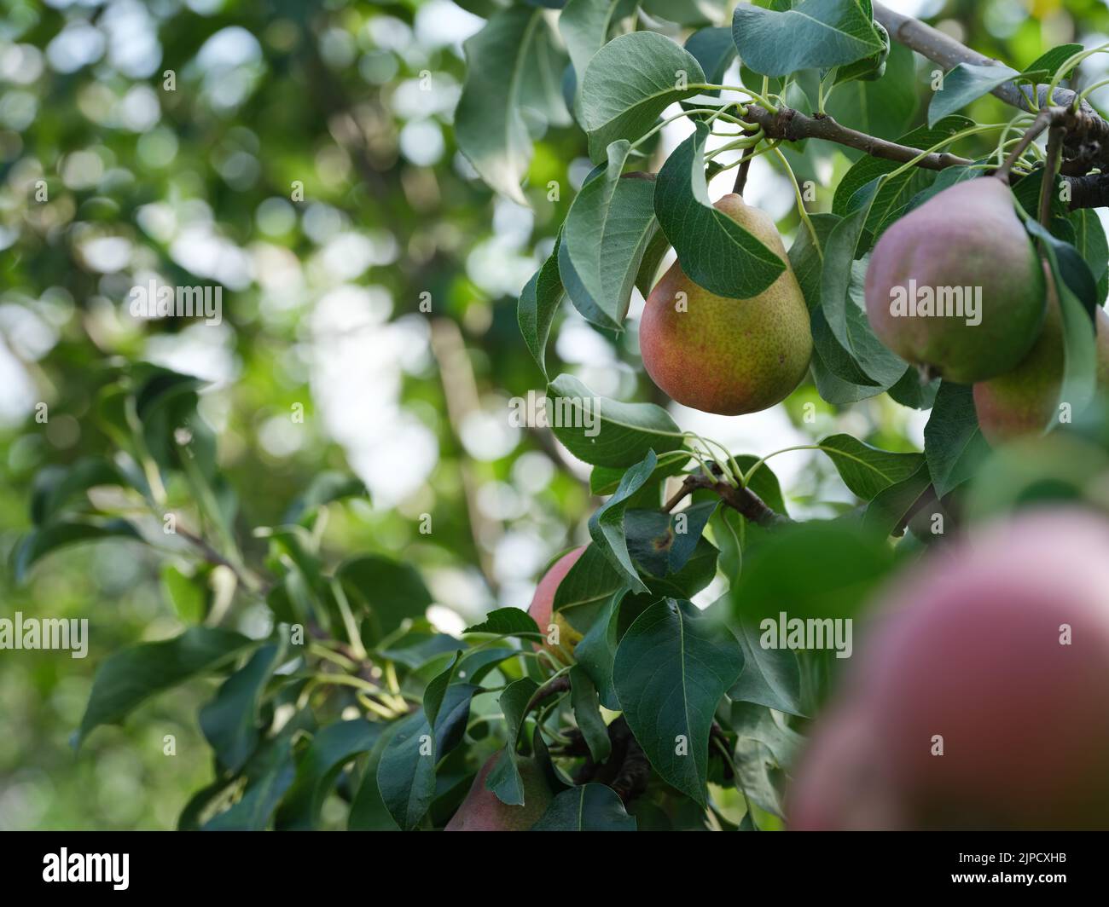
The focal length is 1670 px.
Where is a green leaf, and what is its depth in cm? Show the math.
Pixel: (675, 688)
Edges: (672, 599), (679, 789)
Span in pixels = √((679 − 672)² + (789 − 599)²) = 190 px
Actual span ≈ 7.2 cm
Depth = focal length × actual span ÷ span in pixels = 1670 × 7.2 ÷ 190 = 63.3 cm
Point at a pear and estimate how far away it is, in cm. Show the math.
Pixel: (728, 334)
Edges: (688, 405), (780, 239)
Span in pixels = √((780 − 688)² + (405 − 239)²) = 190 px
Actual span ≈ 7.5 cm
Depth = focal length × actual span ÷ span in pixels = 1670 × 7.5 ÷ 190 = 65.9 cm
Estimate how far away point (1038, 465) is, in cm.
36.0
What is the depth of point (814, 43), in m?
0.605
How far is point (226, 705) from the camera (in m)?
0.861
